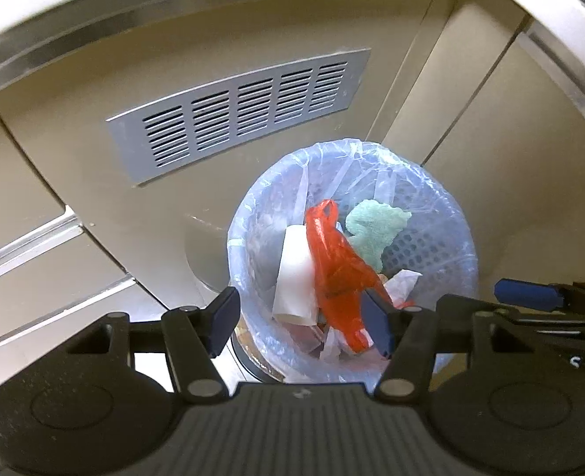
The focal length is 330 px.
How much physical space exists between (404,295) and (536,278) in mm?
166

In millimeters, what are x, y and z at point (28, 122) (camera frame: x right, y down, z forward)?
(-161, -65, 141)

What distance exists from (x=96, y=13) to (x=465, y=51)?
32.6cm

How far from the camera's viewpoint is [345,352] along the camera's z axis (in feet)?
1.115

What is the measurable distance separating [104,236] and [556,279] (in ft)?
1.591

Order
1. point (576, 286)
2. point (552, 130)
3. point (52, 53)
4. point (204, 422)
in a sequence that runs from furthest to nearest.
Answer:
point (552, 130) → point (576, 286) → point (52, 53) → point (204, 422)

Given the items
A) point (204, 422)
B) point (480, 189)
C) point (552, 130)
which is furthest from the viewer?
point (480, 189)

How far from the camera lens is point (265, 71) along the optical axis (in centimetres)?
22.3

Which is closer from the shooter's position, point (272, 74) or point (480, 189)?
point (272, 74)

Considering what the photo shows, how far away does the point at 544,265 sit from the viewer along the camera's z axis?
28.8 cm

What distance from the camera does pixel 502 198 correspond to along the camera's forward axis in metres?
0.309

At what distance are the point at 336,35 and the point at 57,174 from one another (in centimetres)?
23.7

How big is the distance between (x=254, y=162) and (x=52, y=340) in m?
0.454

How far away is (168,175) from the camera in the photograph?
0.890ft

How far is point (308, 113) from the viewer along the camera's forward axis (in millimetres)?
300

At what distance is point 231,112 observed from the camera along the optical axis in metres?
0.245

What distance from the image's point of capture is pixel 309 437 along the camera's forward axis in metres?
0.050

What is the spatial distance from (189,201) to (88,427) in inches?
11.70

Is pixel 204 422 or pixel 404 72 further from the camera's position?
pixel 404 72

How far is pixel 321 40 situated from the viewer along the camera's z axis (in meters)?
0.218

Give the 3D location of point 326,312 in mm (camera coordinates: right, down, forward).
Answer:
(34, 77, 330)

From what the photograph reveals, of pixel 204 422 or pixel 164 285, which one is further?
pixel 164 285

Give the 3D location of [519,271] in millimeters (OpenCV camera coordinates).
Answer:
(271, 46, 325)
